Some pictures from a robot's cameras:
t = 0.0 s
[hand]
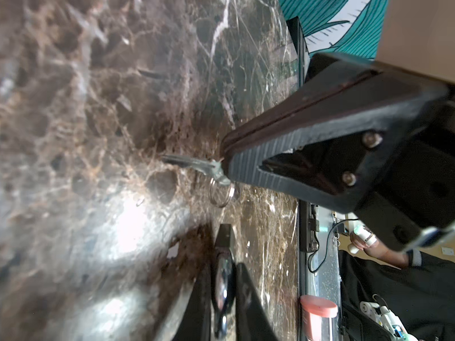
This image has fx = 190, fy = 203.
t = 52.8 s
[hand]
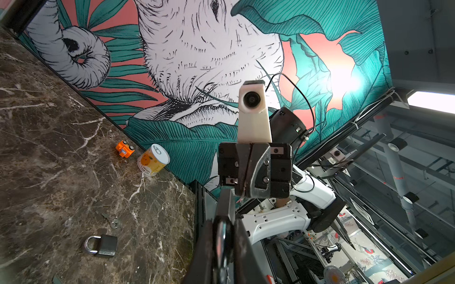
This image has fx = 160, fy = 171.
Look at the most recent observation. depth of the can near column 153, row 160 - 47.7 centimetres
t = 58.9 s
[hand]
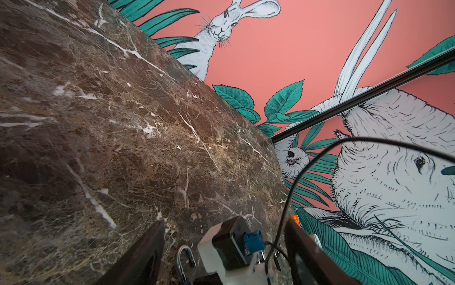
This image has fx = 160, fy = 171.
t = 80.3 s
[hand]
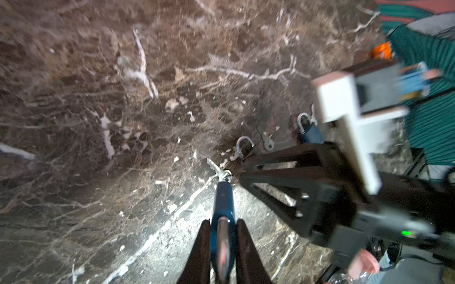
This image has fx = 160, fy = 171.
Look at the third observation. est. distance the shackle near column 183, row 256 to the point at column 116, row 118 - 21.7 centimetres
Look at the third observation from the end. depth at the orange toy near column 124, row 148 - 44.9 centimetres
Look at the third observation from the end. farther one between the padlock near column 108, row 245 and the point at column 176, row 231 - the point at column 176, row 231
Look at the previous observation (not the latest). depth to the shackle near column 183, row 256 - 23.8 centimetres
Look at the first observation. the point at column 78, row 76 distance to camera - 6.3 centimetres
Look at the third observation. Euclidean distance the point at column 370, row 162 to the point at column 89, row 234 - 92.1 centimetres
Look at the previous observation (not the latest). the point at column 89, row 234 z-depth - 16.7 centimetres
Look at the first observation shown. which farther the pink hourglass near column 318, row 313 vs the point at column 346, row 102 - the pink hourglass near column 318, row 313
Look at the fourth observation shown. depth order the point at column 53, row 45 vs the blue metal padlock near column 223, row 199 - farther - the point at column 53, row 45
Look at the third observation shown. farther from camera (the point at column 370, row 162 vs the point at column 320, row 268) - the point at column 370, row 162
